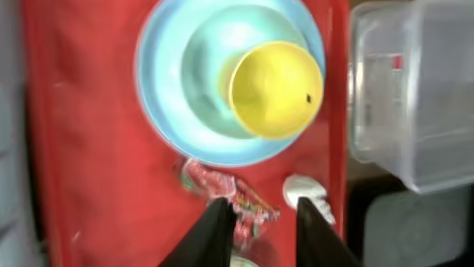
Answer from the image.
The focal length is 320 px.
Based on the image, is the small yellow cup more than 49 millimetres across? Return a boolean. true
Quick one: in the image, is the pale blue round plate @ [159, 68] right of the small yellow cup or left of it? left
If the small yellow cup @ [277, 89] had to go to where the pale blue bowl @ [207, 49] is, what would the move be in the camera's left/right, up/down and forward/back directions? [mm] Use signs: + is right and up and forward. (-65, 41, 51)
